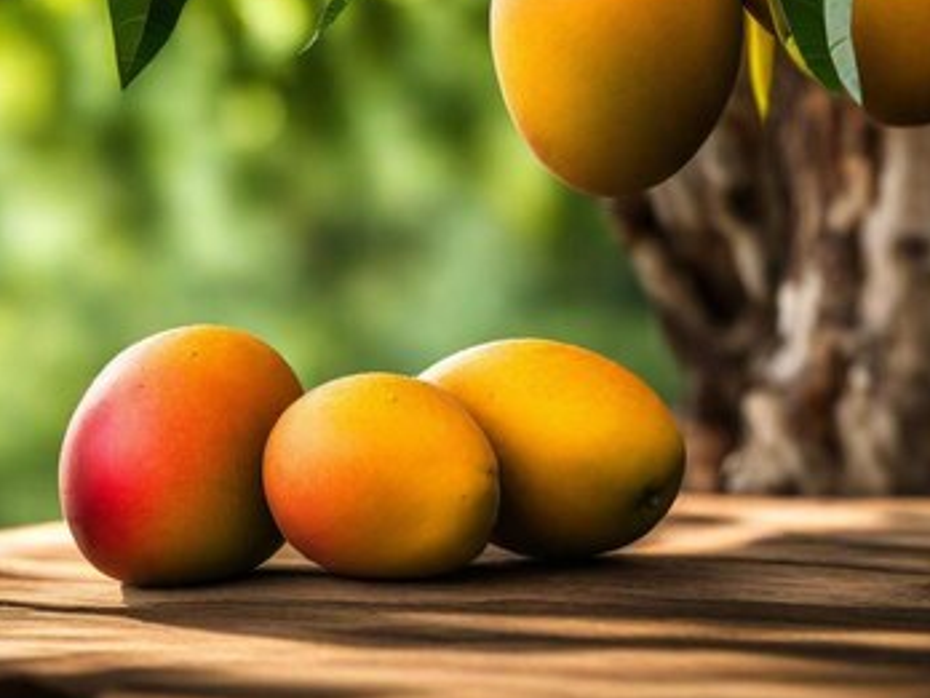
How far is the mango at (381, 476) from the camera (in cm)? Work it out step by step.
Edge pixels: (261, 479), (499, 479)
Physical size: about 8.1 cm
Size in the image = 499 - 261 = 238 px
Focal length: about 3660 px
Distance from the camera = focal length * physical size / size in the image = 3660 * 8.1 / 238 = 124.6 cm
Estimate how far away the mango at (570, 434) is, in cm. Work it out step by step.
Edge pixels: (421, 374), (679, 493)
Physical size: about 10.0 cm
Size in the image = sqrt((679 - 421)^2 + (493 - 374)^2) = 284 px
Distance from the camera = focal length * physical size / size in the image = 3660 * 10.0 / 284 = 128.9 cm
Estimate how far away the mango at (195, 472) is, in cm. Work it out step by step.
Edge pixels: (180, 327), (180, 587)
Physical size: about 9.0 cm
Size in the image = 587 - 327 = 260 px
Distance from the camera = focal length * physical size / size in the image = 3660 * 9.0 / 260 = 126.7 cm
